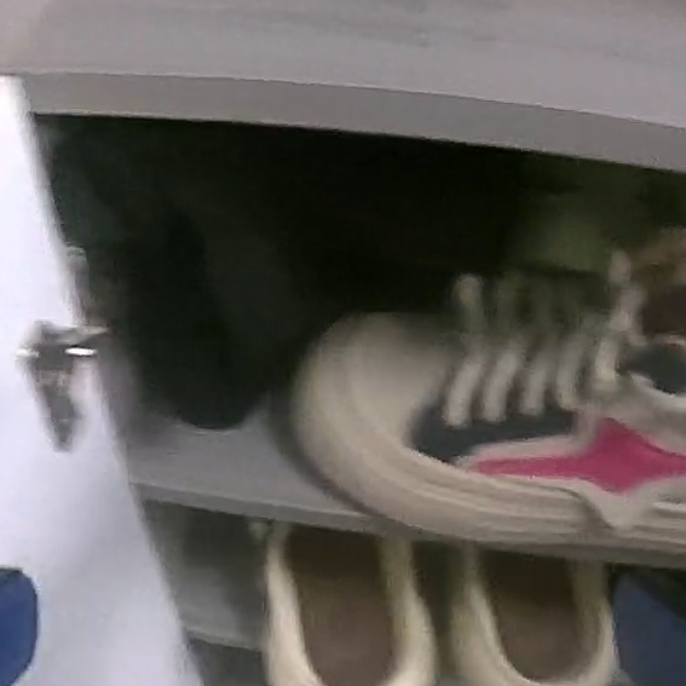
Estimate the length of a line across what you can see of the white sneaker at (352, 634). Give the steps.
Actual span ≈ 10.2 cm
Opposite edges: (265, 633), (433, 635)
Span in the image = √((433 - 265)² + (635 - 633)²) = 168 px
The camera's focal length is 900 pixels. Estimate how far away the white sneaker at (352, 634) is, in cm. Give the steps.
Distance from the camera = focal length × actual span / span in the image = 900 × 10.2 / 168 = 54.6 cm
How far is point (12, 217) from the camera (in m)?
0.28
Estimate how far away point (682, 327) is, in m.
0.36
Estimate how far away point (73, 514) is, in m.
0.37
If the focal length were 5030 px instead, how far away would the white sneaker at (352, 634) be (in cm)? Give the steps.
Distance from the camera = focal length × actual span / span in the image = 5030 × 10.2 / 168 = 305.4 cm
